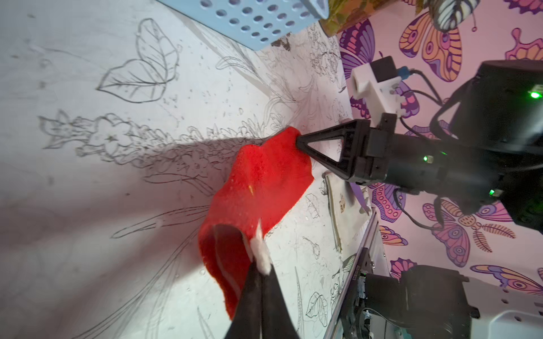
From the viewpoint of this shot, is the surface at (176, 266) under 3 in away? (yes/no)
No.
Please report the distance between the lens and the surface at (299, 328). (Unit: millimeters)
The surface at (299, 328) sits about 215 mm away.
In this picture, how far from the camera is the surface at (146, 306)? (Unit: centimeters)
I'd estimate 10.8 cm.
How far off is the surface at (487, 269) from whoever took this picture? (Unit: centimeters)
I'd estimate 47.8 cm.
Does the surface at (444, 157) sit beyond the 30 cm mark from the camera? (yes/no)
No.
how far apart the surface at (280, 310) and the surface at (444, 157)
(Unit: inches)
Around 9.0 in.
